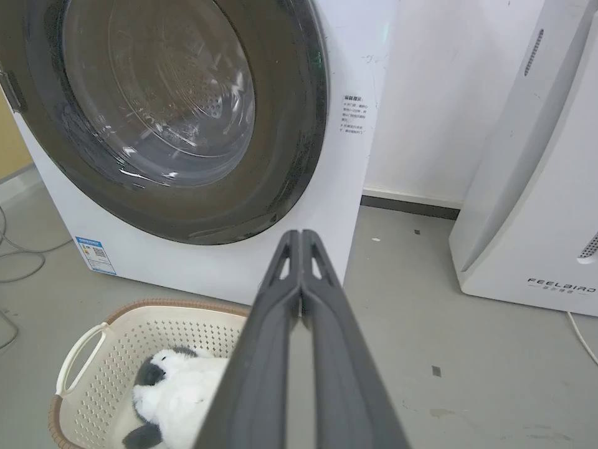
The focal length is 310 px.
**Question:** How far does the door seen at column 283, row 156 lie from the point of view of this shot (cm)? Digits only.
**Answer:** 39.9

**Question:** Camera-to-surface at column 554, row 176 range (cm)? Digits only.
**Answer:** 51.9

**Question:** Looking at this photo, would you say the surface at column 399, row 269 is nearer to the camera than the surface at column 461, row 389?
**Answer:** No

**Question:** depth from camera for the surface at column 119, row 362
(in cm) Digits only.
**Answer:** 51.9

**Question:** how far the surface at column 154, row 357 from the surface at column 399, row 269
(in cm) Digits only.
**Answer:** 61.9

**Question:** How far would I have to move to get from the surface at column 554, row 176 to the door seen at column 283, row 156 in a straight line (cm)? Digits only.
**Answer:** 47.4

